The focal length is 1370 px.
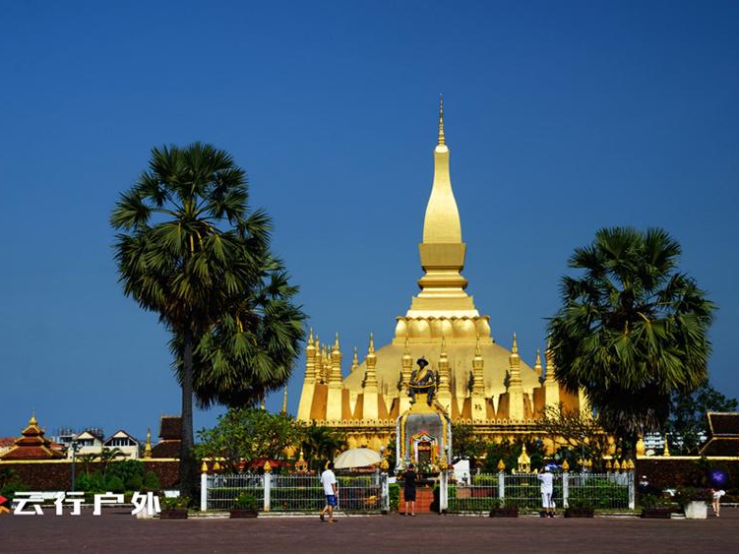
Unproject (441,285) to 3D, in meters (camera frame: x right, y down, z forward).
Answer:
(4.07, 0.50, 77.67)

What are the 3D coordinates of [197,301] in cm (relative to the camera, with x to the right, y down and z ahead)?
(-483, 69, 3843)

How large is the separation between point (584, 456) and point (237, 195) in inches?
828

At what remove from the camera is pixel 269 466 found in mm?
36042

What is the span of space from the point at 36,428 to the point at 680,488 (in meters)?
40.4

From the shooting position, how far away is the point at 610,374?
37568 millimetres

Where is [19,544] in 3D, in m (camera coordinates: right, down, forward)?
(-6.27, 4.79, 24.54)

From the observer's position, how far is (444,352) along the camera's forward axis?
67673 millimetres

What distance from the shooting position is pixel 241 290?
3936 centimetres

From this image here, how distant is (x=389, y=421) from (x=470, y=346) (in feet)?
32.9

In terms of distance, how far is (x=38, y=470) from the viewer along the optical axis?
60.7m

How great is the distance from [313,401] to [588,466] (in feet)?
67.2

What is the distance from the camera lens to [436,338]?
74.9 m

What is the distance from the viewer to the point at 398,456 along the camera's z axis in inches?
1918

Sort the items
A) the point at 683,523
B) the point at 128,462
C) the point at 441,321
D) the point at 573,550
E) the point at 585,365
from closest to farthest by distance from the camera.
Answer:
the point at 573,550 → the point at 683,523 → the point at 585,365 → the point at 128,462 → the point at 441,321

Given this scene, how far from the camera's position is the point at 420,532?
27.6 m

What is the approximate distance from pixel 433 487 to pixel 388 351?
1417 inches

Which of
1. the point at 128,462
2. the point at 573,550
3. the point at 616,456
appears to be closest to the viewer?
the point at 573,550

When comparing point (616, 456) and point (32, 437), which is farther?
point (32, 437)

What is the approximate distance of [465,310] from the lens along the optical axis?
2999 inches

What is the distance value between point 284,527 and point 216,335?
13.8 m

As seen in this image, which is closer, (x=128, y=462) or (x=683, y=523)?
(x=683, y=523)

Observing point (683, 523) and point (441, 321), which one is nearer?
point (683, 523)
